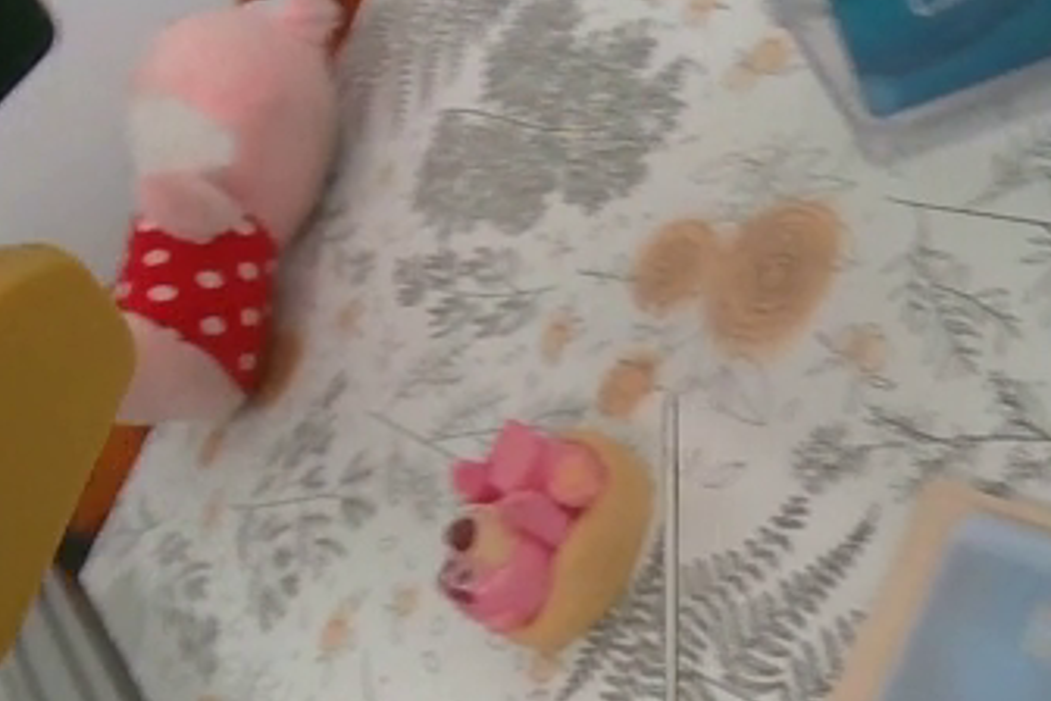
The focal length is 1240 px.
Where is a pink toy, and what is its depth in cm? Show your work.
Position in the image: (233, 114)
Edges: (205, 421), (244, 3)
Span in pixels = √((244 - 205)² + (421 - 3)²) = 420 px
Real span ≈ 17.7 cm
Distance = focal length · real span / span in pixels = 1240 · 17.7 / 420 = 52.3 cm
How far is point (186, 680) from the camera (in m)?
0.50
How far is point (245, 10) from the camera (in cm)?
51.9
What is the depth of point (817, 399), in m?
0.31
